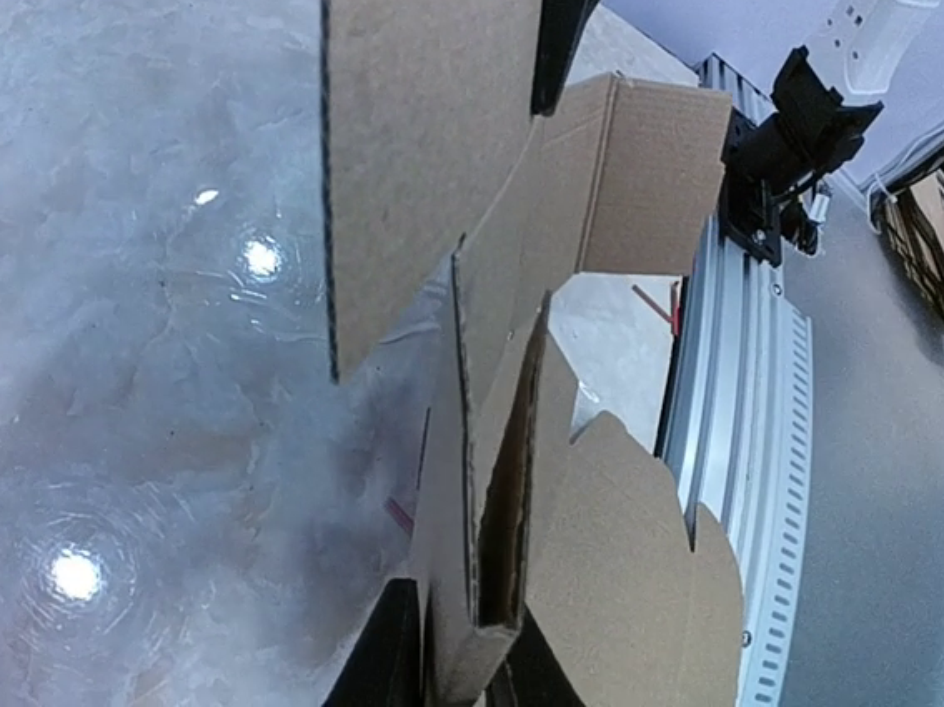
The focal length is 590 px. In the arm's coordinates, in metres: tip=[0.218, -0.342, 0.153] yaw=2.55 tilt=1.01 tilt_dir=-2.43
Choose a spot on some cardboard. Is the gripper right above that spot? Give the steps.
Cardboard: pixel (636, 603)
Where the gripper would land: (309, 600)
Gap right in the image ≈ 0.156 m
Gap up in the image ≈ -0.007 m
Image right, in the arm's axes = (cos(yaw), sin(yaw)) = (cos(2.55), sin(2.55)) = (-0.830, 0.558)
Image up, in the arm's axes = (-sin(yaw), cos(yaw)) = (-0.558, -0.830)
Move = gap right · image right + gap up · image up = 0.156 · (-0.830, 0.558) + (-0.007) · (-0.558, -0.830) = (-0.126, 0.093) m
Goal = tip + move = (0.218, -0.342) + (-0.126, 0.093) = (0.092, -0.249) m
Length of the move = √((-0.126)² + 0.093²) = 0.157 m
Lined up (within 0.02 m)? 0.157 ≥ 0.02, so no
